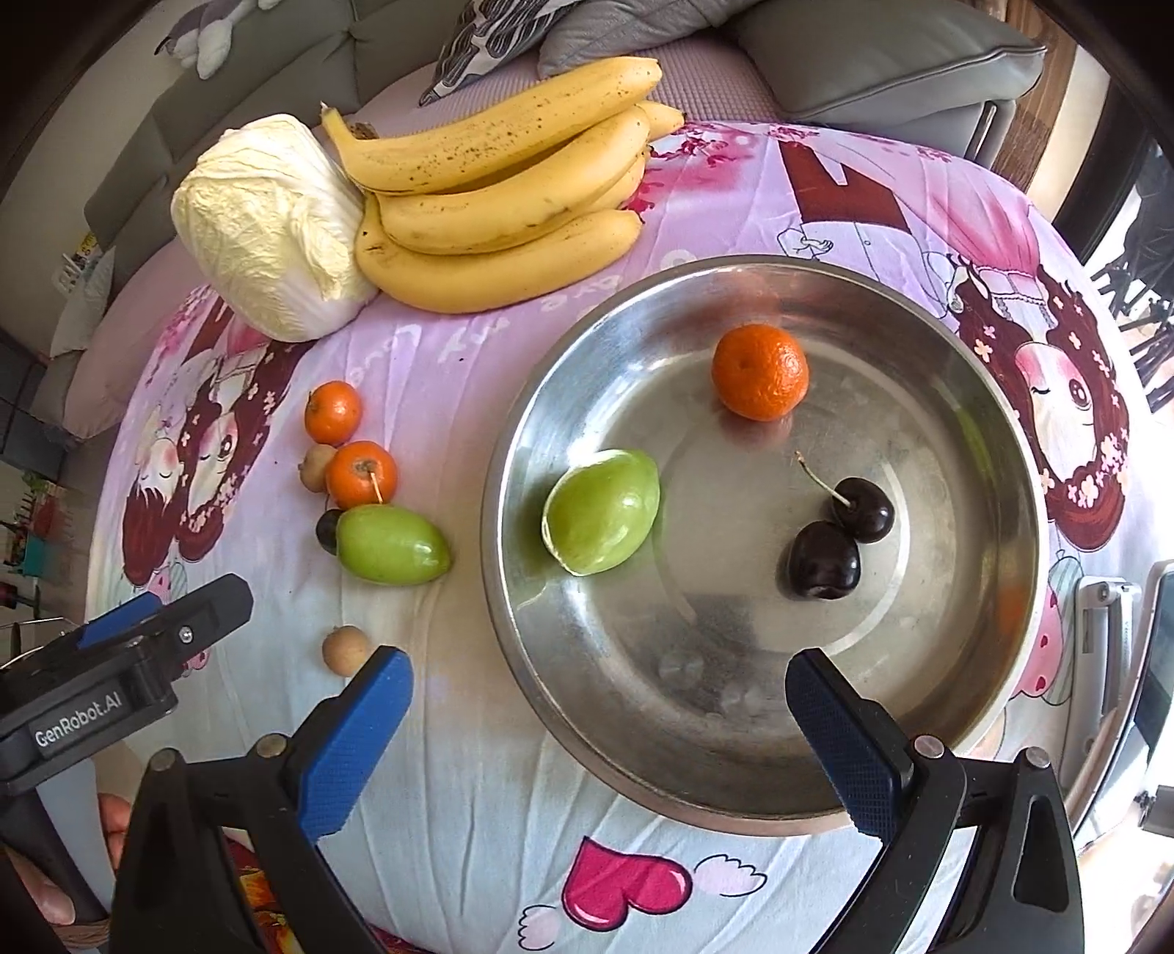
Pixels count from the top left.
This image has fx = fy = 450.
position of the pale cabbage wrt camera, x right, y down, z forward, units centimeters?
[-17.0, -15.1, 15.1]
